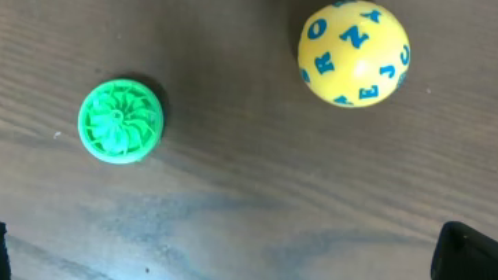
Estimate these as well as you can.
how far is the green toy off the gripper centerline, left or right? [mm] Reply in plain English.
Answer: Estimate: 56 millimetres to the left.
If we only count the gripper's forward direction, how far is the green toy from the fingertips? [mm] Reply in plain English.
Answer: 164 millimetres from the fingertips.
